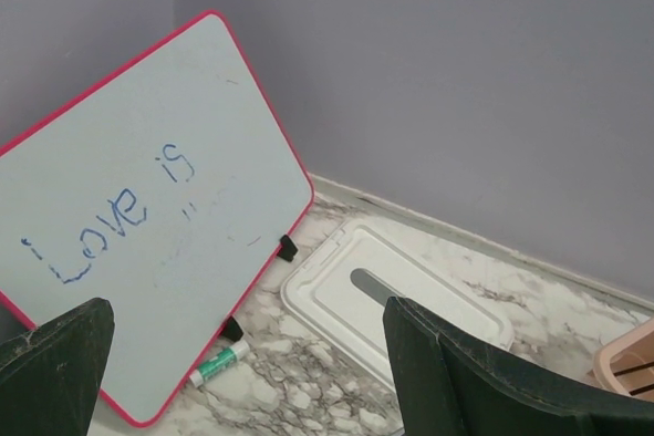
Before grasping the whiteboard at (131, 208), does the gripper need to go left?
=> Yes.
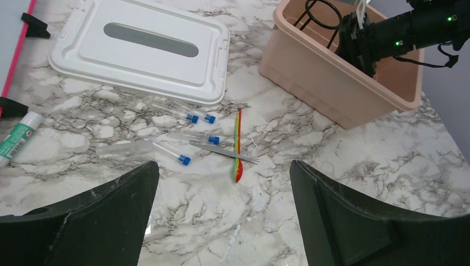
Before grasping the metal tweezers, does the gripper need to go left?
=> Yes.
